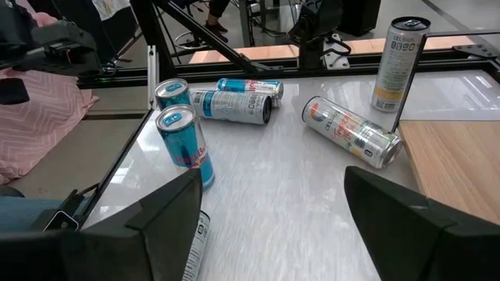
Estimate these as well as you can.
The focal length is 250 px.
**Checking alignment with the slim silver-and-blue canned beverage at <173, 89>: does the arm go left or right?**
left

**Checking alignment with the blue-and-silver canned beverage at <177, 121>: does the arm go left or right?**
left

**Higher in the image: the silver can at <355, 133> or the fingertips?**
The silver can at <355, 133>.

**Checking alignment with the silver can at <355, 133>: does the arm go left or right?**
right

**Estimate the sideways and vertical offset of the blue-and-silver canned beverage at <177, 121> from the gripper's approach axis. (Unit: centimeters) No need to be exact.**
left by 10, down by 4

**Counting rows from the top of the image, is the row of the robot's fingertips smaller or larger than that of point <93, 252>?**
Smaller.

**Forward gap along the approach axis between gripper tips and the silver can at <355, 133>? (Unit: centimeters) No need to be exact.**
26

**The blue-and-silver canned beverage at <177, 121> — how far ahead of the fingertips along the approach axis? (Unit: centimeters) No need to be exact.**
21

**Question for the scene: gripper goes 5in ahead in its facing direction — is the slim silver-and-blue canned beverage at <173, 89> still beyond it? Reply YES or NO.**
YES.

